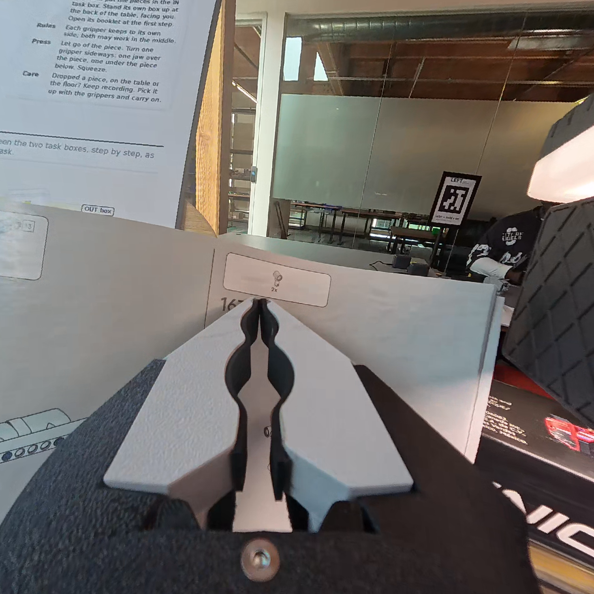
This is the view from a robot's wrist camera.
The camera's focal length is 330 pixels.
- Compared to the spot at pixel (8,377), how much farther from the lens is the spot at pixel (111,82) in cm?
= 4.9
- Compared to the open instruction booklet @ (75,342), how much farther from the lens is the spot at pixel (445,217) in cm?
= 214.6
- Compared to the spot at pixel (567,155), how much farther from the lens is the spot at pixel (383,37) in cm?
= 301.0
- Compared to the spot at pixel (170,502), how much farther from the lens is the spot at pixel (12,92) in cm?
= 10.5
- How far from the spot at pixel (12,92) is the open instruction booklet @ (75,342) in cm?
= 13.6
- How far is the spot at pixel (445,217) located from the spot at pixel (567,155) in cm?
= 230.7
